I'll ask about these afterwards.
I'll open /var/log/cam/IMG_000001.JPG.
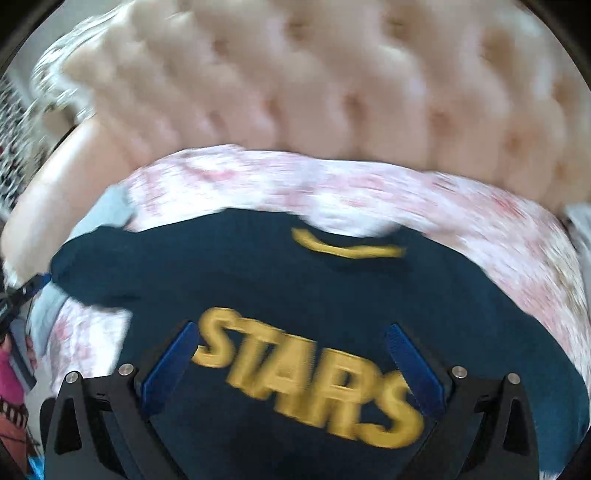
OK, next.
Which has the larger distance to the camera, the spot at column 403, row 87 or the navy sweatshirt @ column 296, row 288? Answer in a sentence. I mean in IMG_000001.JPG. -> Seen from the camera, of the spot at column 403, row 87 and the navy sweatshirt @ column 296, row 288 the further one is the spot at column 403, row 87.
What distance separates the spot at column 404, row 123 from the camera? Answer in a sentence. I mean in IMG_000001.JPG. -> Looking through the camera, the spot at column 404, row 123 is about 25.9 centimeters away.
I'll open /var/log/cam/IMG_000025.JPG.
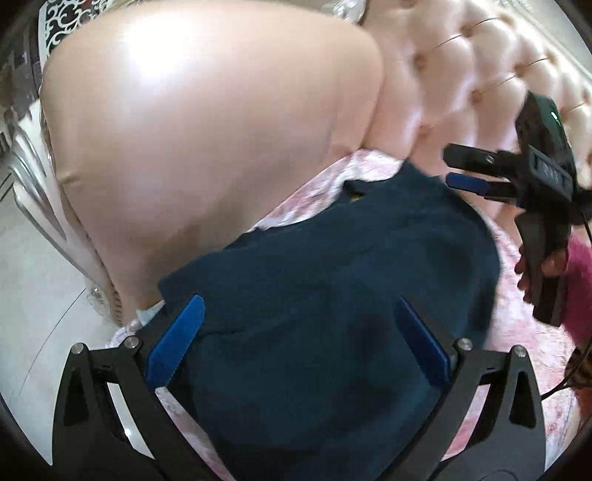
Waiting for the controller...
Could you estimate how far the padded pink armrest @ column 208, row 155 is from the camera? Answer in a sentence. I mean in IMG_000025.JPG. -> Measured from the camera, the padded pink armrest @ column 208, row 155 is 14.5 centimeters away.
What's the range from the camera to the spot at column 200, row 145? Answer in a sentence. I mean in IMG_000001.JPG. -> Looking through the camera, the spot at column 200, row 145 is about 43.5 centimeters away.
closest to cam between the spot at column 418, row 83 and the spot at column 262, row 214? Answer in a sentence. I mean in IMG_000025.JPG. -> Of the spot at column 418, row 83 and the spot at column 262, row 214, the lower depth value goes to the spot at column 262, row 214.
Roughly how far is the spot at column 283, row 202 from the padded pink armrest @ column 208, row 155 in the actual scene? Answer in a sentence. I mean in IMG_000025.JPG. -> In the real scene, the spot at column 283, row 202 and the padded pink armrest @ column 208, row 155 are separated by 13.0 centimeters, point to point.
